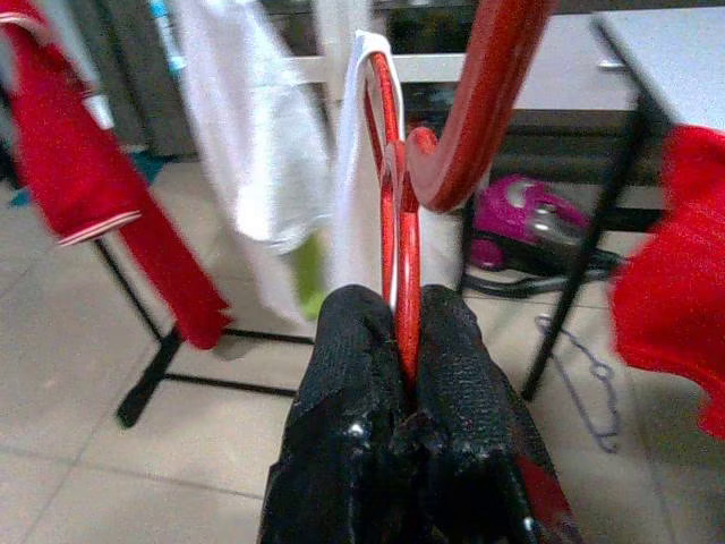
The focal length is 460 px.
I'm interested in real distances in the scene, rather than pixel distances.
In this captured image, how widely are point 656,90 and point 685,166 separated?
4.43 inches

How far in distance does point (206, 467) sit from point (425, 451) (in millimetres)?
954

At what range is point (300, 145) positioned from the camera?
0.478m

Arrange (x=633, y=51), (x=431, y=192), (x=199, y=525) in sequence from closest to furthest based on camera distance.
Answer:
(x=431, y=192)
(x=633, y=51)
(x=199, y=525)

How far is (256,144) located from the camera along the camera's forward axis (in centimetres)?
47.3

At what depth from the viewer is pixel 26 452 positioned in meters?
0.964

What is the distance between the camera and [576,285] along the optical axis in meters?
0.710

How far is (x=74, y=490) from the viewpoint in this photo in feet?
2.925

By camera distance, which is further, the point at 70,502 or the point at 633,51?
the point at 70,502

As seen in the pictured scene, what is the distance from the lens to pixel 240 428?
0.931 metres

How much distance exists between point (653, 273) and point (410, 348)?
27.8cm

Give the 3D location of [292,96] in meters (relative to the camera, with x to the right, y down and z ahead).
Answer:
(-0.068, -0.166, 0.446)

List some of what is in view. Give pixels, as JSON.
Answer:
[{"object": "red hanger", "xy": [395, 227]}]

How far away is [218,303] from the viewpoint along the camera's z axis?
37.22 inches

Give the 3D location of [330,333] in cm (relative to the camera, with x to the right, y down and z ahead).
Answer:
(-0.5, 1.1, 7.4)

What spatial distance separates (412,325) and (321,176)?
1.470 feet

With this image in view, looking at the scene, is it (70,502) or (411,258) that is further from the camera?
(70,502)

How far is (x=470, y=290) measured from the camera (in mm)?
1189
